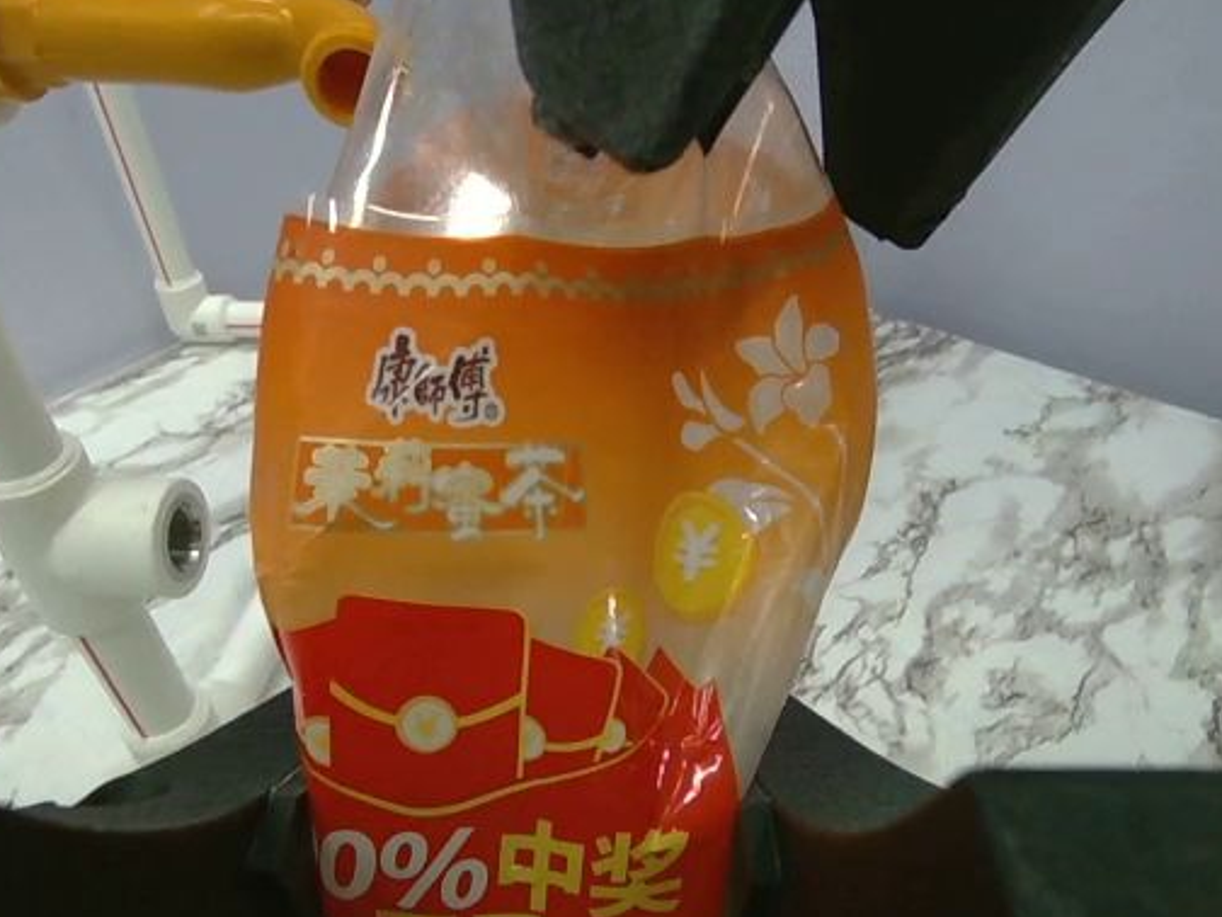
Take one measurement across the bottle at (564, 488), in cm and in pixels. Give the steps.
Real span ≈ 5.1 cm
Edges: (256, 472), (861, 504)
Span in pixels = √((861 − 256)² + (504 − 472)²) = 606 px
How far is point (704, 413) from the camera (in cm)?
7.7
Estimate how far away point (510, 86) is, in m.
0.080
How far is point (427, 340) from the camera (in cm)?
7.0
